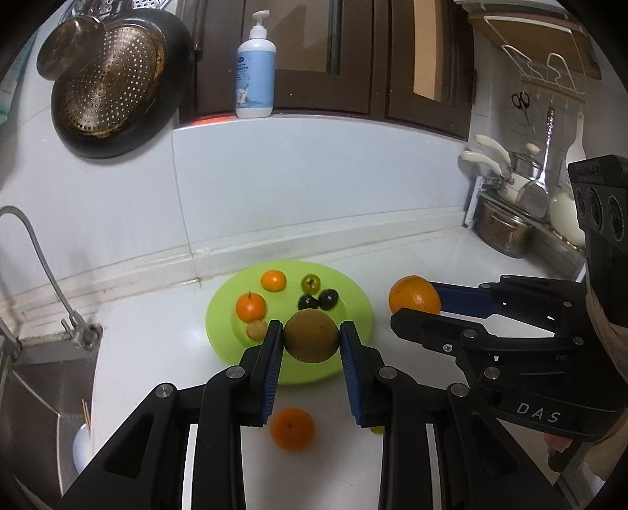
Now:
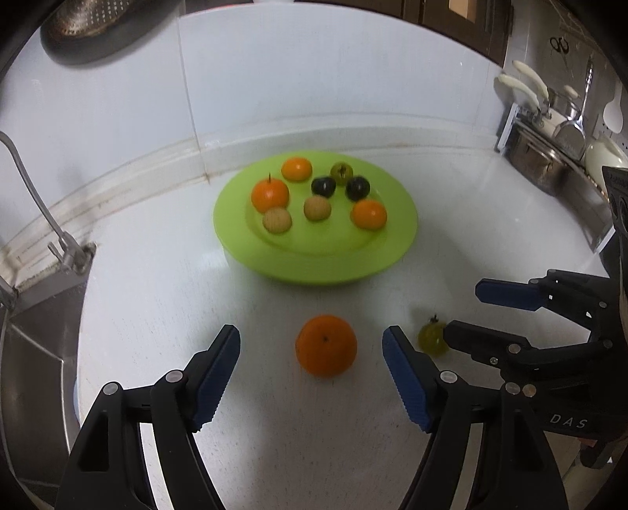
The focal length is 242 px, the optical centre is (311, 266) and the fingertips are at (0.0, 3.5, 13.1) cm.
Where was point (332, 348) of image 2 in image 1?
[295, 431]
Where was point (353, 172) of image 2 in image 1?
[320, 283]
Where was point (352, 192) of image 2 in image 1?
[323, 301]
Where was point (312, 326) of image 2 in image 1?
[281, 416]
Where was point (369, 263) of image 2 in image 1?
[332, 365]
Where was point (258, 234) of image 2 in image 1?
[242, 341]
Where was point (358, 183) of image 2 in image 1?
[329, 294]
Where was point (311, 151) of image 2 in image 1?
[287, 259]
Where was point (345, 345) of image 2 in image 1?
[305, 429]
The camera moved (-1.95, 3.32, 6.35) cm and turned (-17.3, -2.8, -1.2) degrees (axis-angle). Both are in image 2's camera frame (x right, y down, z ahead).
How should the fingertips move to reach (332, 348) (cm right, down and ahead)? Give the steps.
Match in image 1: (295, 431)
Lens distortion: too large to triangulate
Estimated depth ≈ 13.9 cm
Right of the camera ≈ 1.3 cm
Down from the camera ≈ 4.9 cm
Offset = (right, down, depth) − fingertips = (1.3, 4.9, 13.9) − (0.0, 3.5, 13.1) = (1.3, 1.4, 0.8) cm
Is that point where the fingertips would close? maybe
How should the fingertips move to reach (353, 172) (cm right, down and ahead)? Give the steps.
Match in image 1: (320, 283)
Lens distortion: too large to triangulate
Estimated depth ≈ 27.7 cm
Right of the camera ≈ 5.1 cm
Down from the camera ≈ -11.5 cm
Offset = (right, down, depth) − fingertips = (5.1, -11.5, 27.7) − (0.0, 3.5, 13.1) = (5.1, -15.0, 14.6) cm
Is that point where the fingertips would close? no
